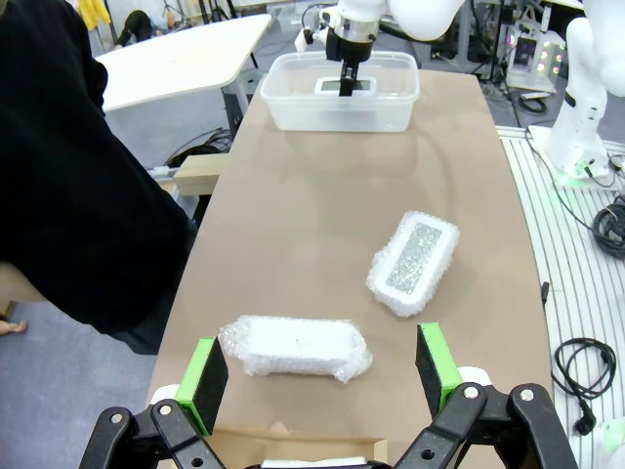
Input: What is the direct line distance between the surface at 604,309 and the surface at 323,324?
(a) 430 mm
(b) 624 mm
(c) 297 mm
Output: b
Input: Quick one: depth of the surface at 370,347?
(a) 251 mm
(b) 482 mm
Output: b
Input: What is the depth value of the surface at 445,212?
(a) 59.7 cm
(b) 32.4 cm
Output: a
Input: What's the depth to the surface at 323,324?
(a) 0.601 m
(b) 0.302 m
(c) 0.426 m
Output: c
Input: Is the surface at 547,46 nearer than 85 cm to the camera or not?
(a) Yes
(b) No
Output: b
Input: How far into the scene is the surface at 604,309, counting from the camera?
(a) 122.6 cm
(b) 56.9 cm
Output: b
